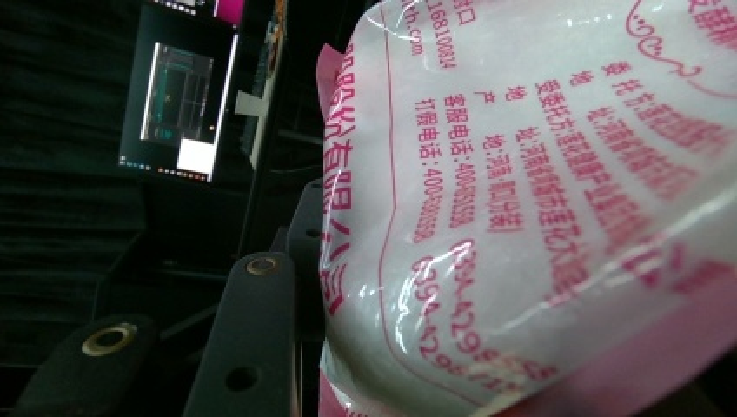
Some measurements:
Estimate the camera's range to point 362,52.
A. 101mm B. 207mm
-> A
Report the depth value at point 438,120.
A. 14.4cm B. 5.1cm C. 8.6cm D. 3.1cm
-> C
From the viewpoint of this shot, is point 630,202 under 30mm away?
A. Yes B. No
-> B
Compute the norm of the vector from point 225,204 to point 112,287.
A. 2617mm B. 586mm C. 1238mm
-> B
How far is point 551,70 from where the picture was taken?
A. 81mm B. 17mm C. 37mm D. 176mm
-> A
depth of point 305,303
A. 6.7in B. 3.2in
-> B
